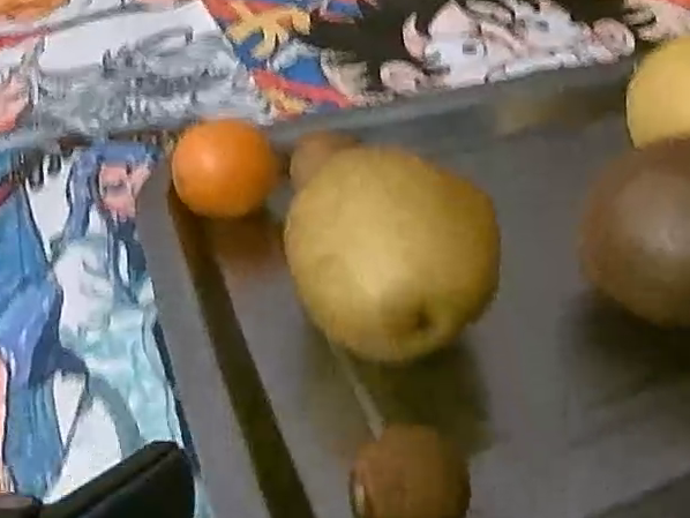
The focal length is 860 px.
Which is physically smaller: the brown fruit near x=685, y=231, or the small orange fruit near x=224, y=164?
The small orange fruit

In image coordinates, is the small orange fruit near x=224, y=164 located right or left of the metal tray near x=602, y=429?
Left

Locate the small orange fruit near x=224, y=164 first; is the brown fruit near x=685, y=231 on its left or right side in the image?
Right

As seen in the frame, should the small orange fruit near x=224, y=164 be carried up or down to reach the metal tray near x=602, y=429?
Down

